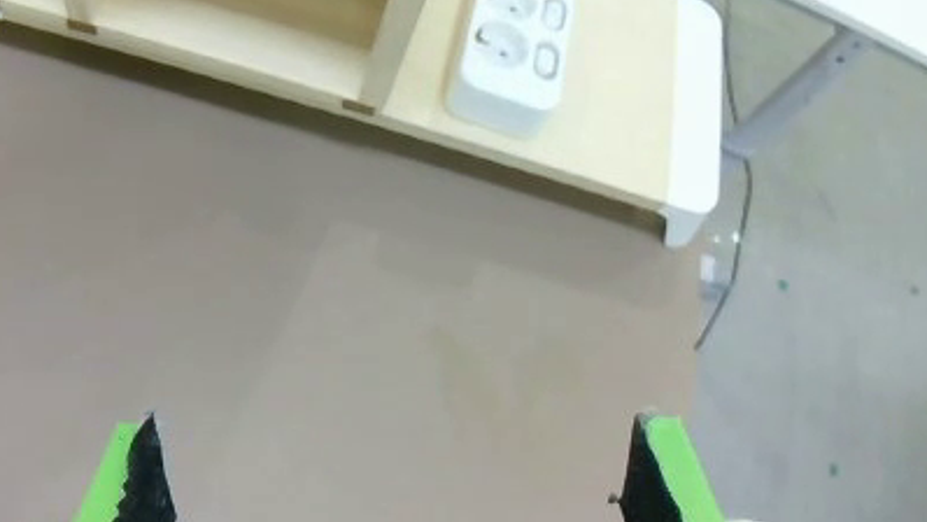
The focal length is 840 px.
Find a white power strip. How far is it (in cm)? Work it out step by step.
Location: (511, 64)
Opposite edges: (474, 2), (571, 27)
Apparent size = √((571 − 474)² + (27 − 2)²) = 100 px
Real size ≈ 6.9 cm
Depth = focal length × real size ÷ apparent size = 840 × 6.9 ÷ 100 = 58.0 cm
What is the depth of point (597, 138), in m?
0.577
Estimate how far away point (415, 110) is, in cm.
55.5
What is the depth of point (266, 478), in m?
0.495
